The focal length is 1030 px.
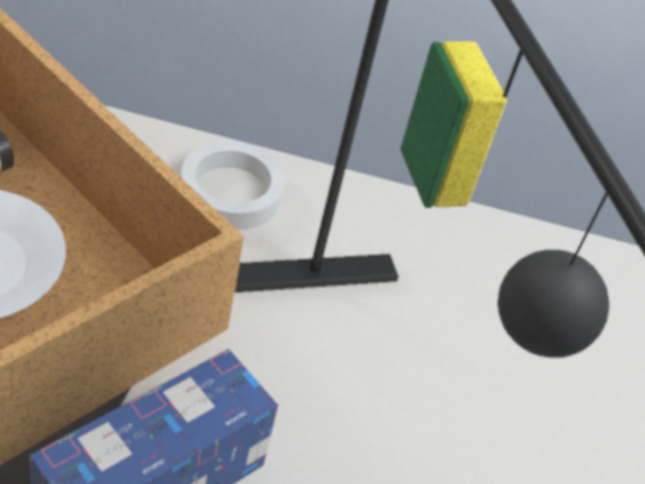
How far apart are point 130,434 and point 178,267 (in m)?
0.137

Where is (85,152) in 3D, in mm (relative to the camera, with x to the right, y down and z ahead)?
(-220, -83, 950)

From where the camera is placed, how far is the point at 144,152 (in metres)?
0.877

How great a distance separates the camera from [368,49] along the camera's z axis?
783mm

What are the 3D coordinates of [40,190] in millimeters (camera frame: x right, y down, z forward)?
(-272, -50, 987)

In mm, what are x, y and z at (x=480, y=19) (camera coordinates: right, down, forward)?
(185, -261, 1210)

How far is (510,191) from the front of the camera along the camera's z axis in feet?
4.528

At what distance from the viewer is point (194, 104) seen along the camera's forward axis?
138.1cm

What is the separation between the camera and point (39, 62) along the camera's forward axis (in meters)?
0.942

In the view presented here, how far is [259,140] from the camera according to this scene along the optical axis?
1.403m

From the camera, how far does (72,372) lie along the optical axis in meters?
0.775

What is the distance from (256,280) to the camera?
944 mm

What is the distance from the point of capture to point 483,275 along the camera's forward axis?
1.017 metres
